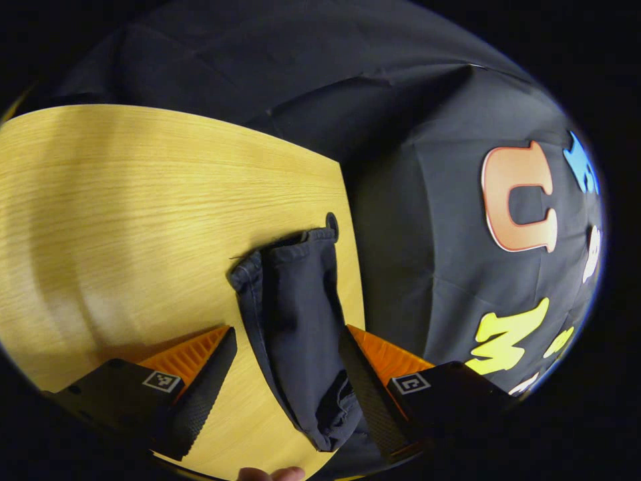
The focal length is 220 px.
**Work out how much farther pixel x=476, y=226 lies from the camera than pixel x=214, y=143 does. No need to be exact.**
255 mm

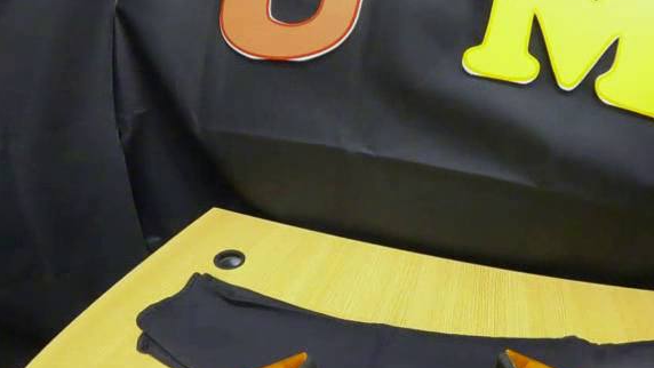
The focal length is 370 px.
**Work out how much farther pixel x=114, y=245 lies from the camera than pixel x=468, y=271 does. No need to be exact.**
222 mm

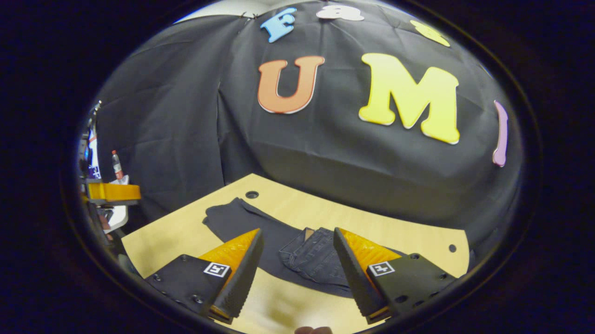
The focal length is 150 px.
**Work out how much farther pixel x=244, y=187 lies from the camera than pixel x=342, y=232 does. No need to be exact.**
497 mm

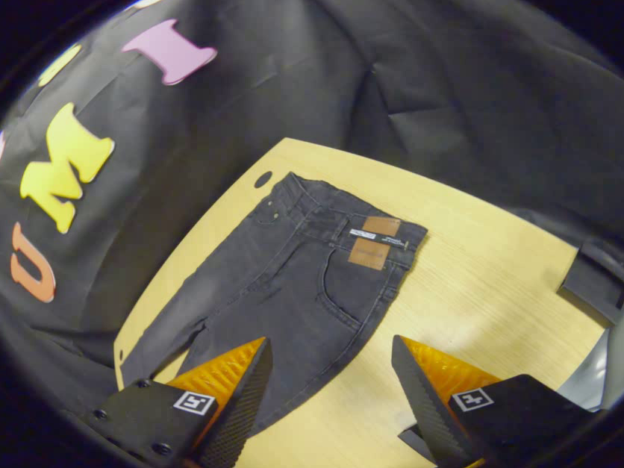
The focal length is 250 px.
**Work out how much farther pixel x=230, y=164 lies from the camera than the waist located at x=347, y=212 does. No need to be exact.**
291 mm

